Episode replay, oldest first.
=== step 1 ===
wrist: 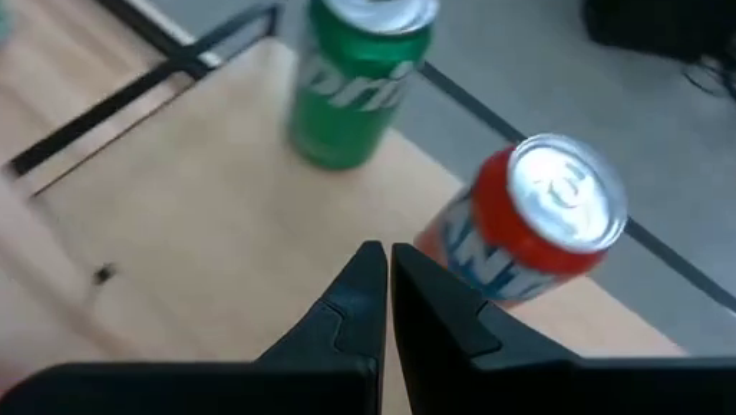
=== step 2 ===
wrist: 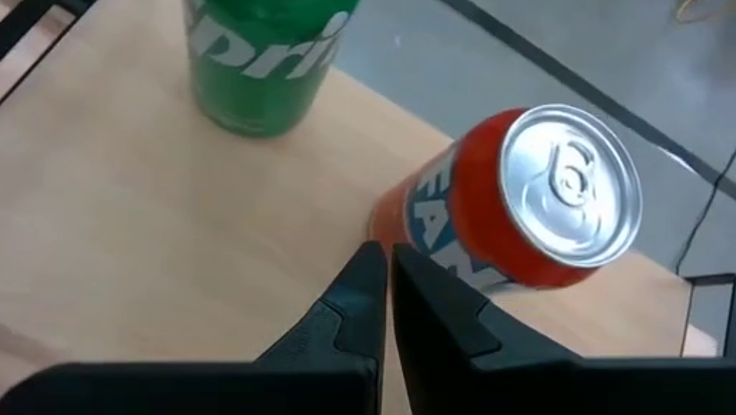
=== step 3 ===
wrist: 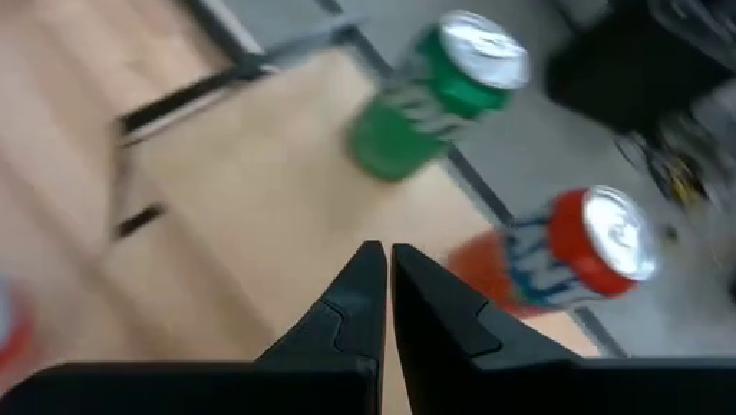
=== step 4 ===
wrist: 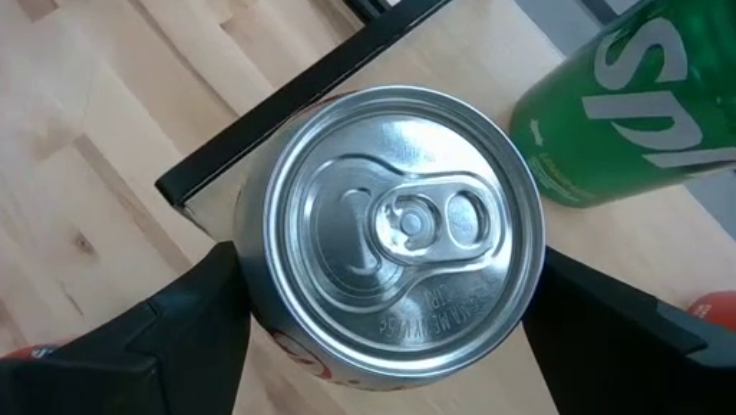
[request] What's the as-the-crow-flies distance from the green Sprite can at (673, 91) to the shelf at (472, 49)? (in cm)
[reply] ~11.9cm
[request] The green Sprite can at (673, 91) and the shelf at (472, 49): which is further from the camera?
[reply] the shelf
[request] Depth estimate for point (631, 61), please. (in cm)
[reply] ~14.3cm
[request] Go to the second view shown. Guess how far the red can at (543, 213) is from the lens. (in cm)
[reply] ~14.8cm
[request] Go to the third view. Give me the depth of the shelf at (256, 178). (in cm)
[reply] ~30.5cm
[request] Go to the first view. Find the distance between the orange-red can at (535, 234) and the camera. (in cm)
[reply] ~18.6cm
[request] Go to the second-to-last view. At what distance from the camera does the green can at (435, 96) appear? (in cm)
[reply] ~26.5cm
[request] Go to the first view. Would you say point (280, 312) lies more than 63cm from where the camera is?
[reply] no
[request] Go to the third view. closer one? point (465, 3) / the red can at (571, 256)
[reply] the red can at (571, 256)
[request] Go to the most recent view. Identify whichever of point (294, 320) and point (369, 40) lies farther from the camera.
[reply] point (369, 40)
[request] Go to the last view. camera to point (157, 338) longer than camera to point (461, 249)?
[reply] no
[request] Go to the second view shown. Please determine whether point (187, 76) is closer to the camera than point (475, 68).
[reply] yes
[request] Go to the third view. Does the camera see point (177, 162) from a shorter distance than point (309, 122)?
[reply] yes
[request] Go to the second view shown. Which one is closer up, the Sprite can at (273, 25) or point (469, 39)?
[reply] the Sprite can at (273, 25)
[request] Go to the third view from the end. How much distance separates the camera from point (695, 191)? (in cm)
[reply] ~173.0cm
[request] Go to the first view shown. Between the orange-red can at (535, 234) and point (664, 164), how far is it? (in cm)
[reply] ~203.2cm
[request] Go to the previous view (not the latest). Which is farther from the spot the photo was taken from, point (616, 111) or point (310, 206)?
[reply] point (616, 111)
